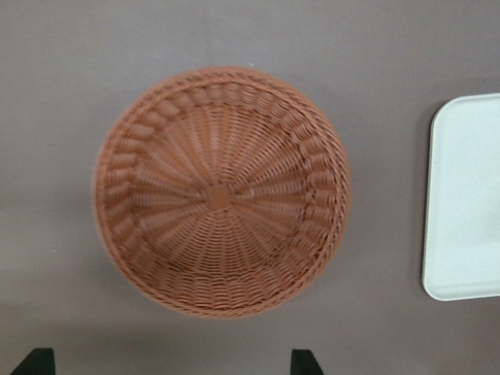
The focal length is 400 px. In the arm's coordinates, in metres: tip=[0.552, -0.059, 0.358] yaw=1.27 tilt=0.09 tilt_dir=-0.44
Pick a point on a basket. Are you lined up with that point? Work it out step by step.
Basket: pixel (222, 175)
Going straight down, the gripper lands at: (198, 198)
Gap right in the picture ≈ 0.029 m
Gap up in the picture ≈ 0.027 m
Picture right, in the arm's axes = (cos(yaw), sin(yaw)) = (cos(1.27), sin(1.27)) = (0.296, 0.955)
Picture up, in the arm's axes = (-sin(yaw), cos(yaw)) = (-0.955, 0.296)
Move = gap right × picture right + gap up × picture up = 0.029 × (0.296, 0.955) + 0.027 × (-0.955, 0.296) = (-0.017, 0.036) m
Goal = tip + move = (0.552, -0.059) + (-0.017, 0.036) = (0.535, -0.023) m
Distance to move = √((-0.017)² + 0.036²) = 0.040 m
Lined up (within 0.02 m)? 0.040 ≥ 0.02, so no
